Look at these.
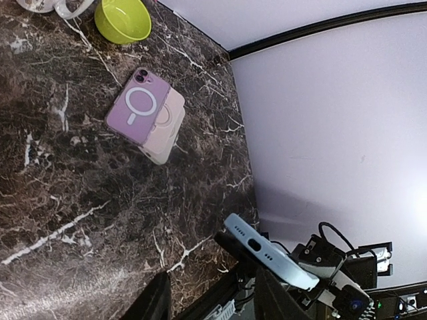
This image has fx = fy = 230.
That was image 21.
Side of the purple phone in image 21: left.
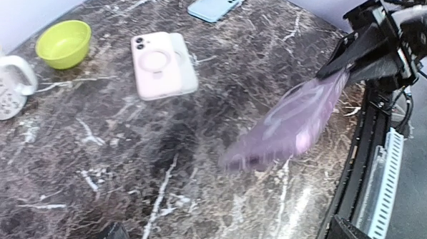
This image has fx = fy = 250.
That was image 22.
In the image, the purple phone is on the right.
